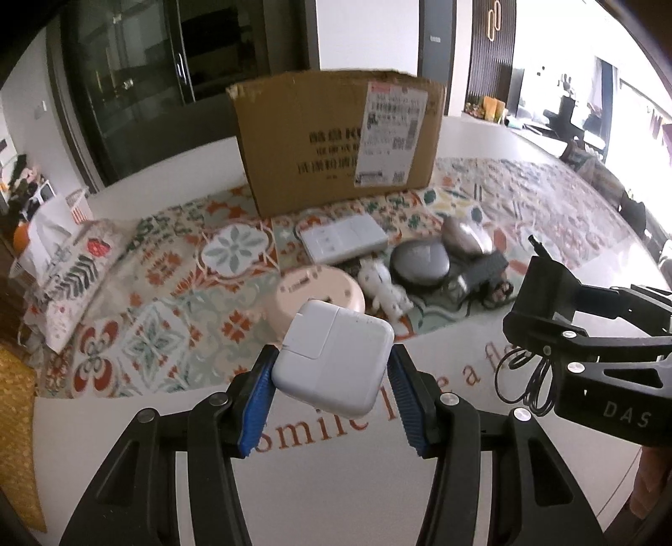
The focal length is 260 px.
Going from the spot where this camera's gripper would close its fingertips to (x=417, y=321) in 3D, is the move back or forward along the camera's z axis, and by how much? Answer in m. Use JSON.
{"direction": "forward", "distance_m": 0.073}

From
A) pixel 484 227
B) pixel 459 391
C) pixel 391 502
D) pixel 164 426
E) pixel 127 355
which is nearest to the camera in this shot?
pixel 164 426

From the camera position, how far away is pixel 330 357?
99 mm

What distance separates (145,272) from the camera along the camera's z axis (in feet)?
0.835

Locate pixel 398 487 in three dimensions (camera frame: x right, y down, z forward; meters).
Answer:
(0.043, 0.132, 0.127)

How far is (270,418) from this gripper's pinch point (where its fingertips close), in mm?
79

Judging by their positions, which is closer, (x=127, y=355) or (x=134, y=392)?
(x=134, y=392)

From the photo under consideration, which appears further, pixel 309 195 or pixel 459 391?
pixel 309 195

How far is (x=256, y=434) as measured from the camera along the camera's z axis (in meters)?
0.076

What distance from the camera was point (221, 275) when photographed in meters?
0.245

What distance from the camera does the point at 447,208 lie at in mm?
299

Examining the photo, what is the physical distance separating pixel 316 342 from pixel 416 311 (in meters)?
0.132

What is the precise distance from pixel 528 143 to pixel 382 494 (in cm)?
93.7

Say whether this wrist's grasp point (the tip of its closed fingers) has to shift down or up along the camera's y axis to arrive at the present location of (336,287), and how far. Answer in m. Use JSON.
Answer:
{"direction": "up", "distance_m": 0.034}

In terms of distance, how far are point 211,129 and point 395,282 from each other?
25.17 inches

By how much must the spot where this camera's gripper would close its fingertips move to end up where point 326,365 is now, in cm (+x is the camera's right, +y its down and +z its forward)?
(-0.2, -0.4, -3.3)

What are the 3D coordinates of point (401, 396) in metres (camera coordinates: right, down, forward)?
(0.027, 0.044, 0.093)

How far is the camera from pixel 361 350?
10.1 centimetres

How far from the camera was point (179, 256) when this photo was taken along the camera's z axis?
26.6 cm

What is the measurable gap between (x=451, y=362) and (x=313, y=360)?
132 millimetres

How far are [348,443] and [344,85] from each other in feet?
0.984

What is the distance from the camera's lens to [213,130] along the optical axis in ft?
1.763

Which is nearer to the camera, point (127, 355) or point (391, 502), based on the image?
point (391, 502)

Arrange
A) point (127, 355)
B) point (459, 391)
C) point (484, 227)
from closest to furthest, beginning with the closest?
point (459, 391) < point (127, 355) < point (484, 227)

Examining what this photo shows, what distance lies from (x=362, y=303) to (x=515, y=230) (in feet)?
0.832

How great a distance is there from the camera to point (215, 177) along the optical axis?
38.6cm

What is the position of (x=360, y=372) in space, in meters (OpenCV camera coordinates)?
(0.011, 0.034, 0.096)
